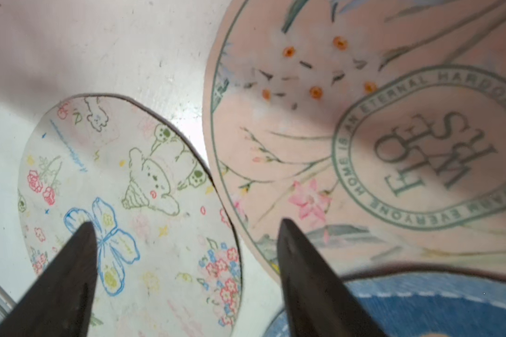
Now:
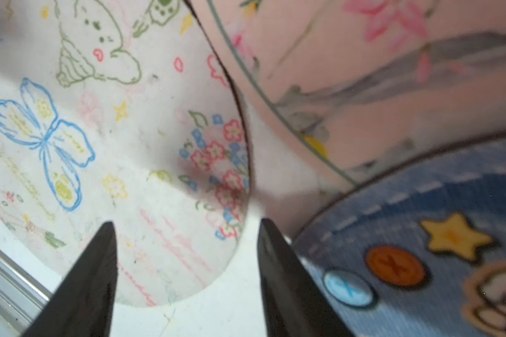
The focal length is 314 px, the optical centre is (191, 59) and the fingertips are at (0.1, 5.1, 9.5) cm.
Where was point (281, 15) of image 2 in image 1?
[259, 197]
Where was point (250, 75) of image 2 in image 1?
[243, 224]
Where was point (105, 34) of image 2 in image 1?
[159, 184]
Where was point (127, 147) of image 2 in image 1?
[163, 255]
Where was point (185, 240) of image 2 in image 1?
[197, 325]
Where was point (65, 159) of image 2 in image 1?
[117, 257]
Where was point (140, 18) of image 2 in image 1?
[182, 180]
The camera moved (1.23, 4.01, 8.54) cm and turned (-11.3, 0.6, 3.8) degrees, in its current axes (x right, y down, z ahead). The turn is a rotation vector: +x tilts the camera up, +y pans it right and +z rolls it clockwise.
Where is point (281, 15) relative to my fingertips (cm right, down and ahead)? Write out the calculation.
In image 1: (259, 197)
Lens distortion: small, but non-square pixels can throw off triangulation
Depth by eye: about 8.0 cm
Right of the camera = (x - centre x) * depth / focal length = (281 - 191) * 8.0 / 314 = 2.3 cm
Down from the camera = (y - centre y) * depth / focal length = (15 - 59) * 8.0 / 314 = -1.1 cm
Offset = (right, down, depth) - fingertips = (2.3, -1.1, 8.0) - (0.1, 5.1, 9.5) = (2.2, -6.2, -1.5) cm
Between the fingers? no
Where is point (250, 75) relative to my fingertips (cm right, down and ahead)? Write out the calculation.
In image 1: (243, 224)
Lens distortion: small, but non-square pixels can throw off triangulation
Depth by eye: about 9.0 cm
Right of the camera = (x - centre x) * depth / focal length = (250 - 191) * 9.0 / 314 = 1.7 cm
Down from the camera = (y - centre y) * depth / focal length = (75 - 59) * 9.0 / 314 = 0.5 cm
Offset = (right, down, depth) - fingertips = (1.7, 0.5, 9.0) - (0.1, 5.1, 9.5) = (1.6, -4.6, -0.5) cm
Between the fingers? no
